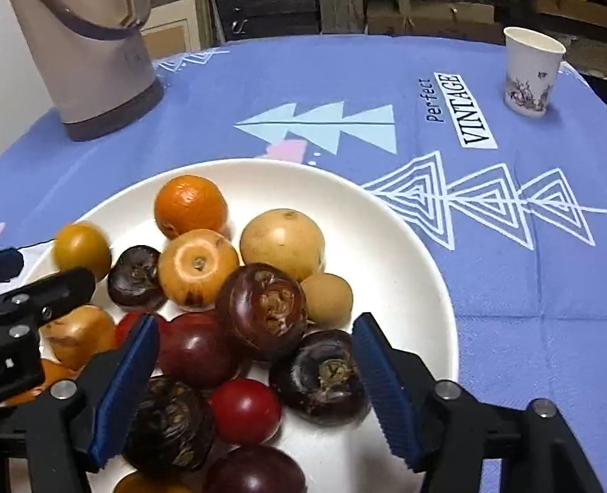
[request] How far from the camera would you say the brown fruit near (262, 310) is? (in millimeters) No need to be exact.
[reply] 146 mm
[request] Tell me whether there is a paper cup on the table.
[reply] Yes, there is.
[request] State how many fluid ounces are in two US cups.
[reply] Two US cups equal 16 US fluid ounces.
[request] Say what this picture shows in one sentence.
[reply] A two-fingered gripper is held over a white plate of mixed round produce on a blue-covered table.
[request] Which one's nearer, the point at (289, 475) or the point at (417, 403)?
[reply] the point at (417, 403)
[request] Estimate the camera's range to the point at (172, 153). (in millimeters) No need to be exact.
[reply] 331 mm
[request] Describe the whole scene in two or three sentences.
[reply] A white plate piled with round produce in orange, tan, red and dark brown sits on a table with a blue patterned cloth. Black gripper fingers with blue pads reach in from the bottom and left edges. A beige container with a handle stands at the upper left, and a paper cup is at the upper right.
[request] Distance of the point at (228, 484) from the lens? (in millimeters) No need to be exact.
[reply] 106 mm
